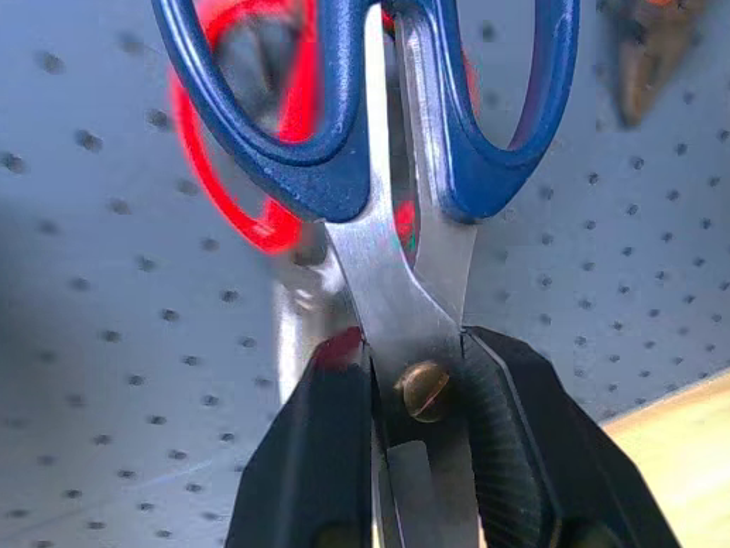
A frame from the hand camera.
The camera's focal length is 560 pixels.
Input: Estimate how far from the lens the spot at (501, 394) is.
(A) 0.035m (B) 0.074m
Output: B
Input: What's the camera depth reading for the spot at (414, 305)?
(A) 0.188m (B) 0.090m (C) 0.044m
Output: B
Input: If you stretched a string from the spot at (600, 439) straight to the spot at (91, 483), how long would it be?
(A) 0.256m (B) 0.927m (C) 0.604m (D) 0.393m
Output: A
